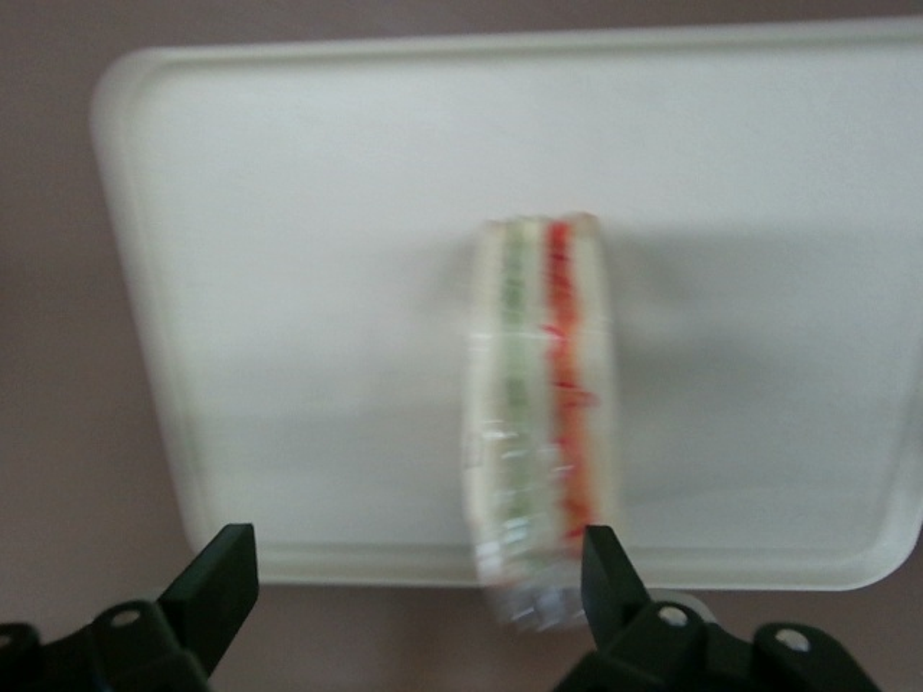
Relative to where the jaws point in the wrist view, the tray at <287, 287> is 0.066 metres up.
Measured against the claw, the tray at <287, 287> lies left.
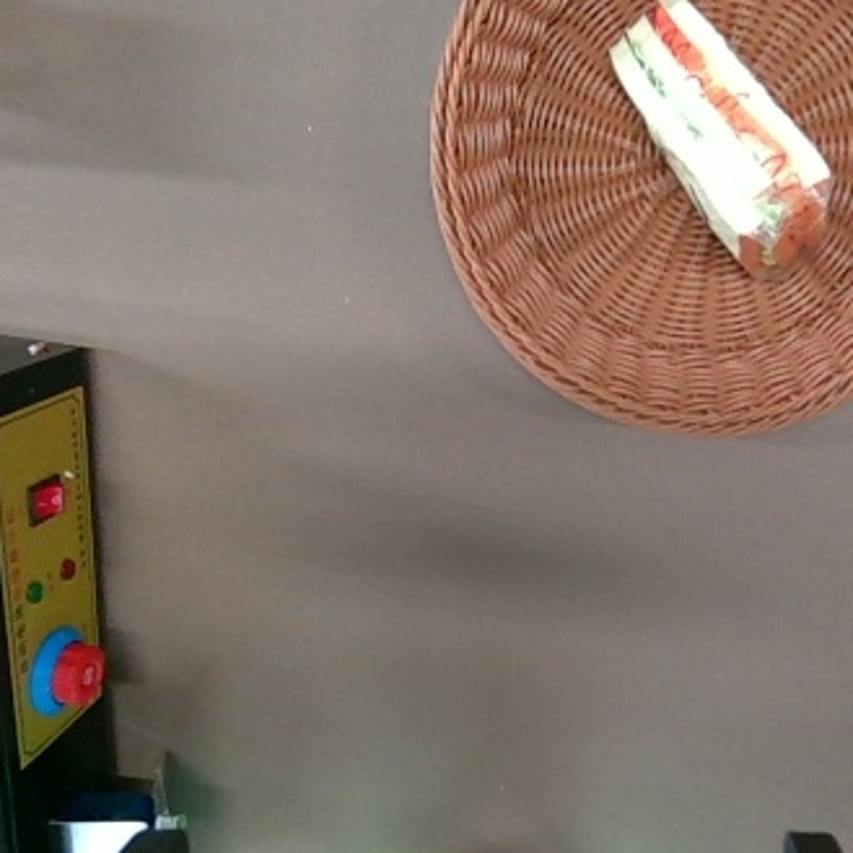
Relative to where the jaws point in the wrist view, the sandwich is 0.186 metres up.
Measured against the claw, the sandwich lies right.
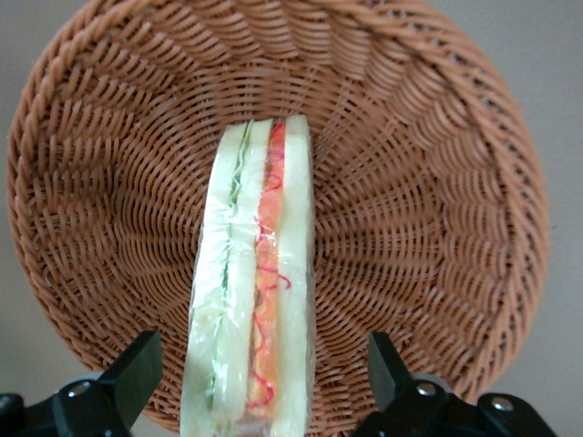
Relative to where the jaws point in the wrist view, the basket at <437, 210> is 0.052 metres up.
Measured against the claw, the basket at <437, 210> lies right.
